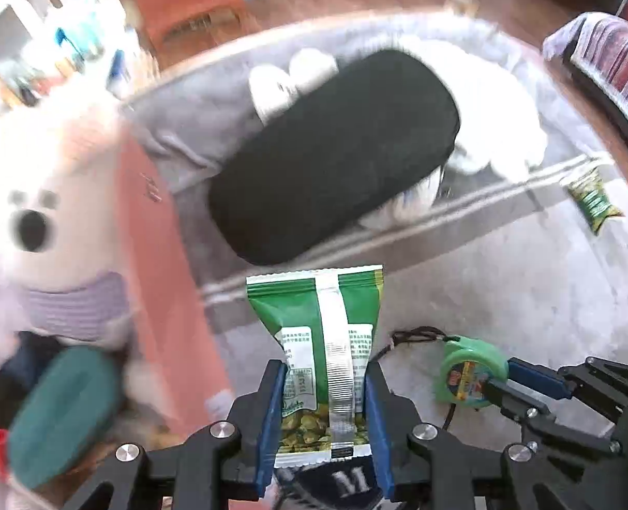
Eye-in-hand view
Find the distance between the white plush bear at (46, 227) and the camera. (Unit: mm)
159 mm.
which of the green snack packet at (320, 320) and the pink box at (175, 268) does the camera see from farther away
The pink box.
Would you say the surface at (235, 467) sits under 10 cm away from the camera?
Yep.
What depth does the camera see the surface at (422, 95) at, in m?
0.221 m.
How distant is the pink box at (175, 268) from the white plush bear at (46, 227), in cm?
11.9 cm.
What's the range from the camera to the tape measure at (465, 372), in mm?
201 mm.
